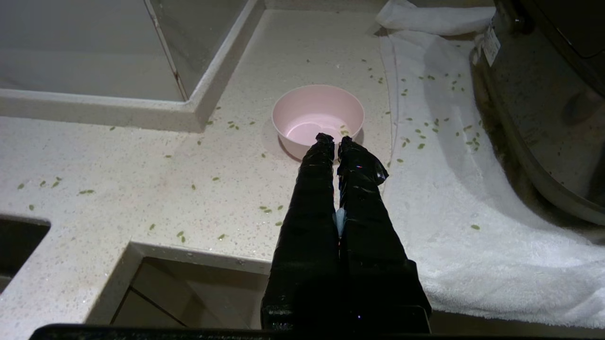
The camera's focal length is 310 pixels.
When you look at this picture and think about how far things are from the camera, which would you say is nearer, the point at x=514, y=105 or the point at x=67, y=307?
point at x=67, y=307
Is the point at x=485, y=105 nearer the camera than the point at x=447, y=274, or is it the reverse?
point at x=447, y=274
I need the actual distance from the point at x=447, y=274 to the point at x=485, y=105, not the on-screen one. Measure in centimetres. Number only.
25.0
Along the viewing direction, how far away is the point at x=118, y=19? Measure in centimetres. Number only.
26.0
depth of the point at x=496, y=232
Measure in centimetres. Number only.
29.5
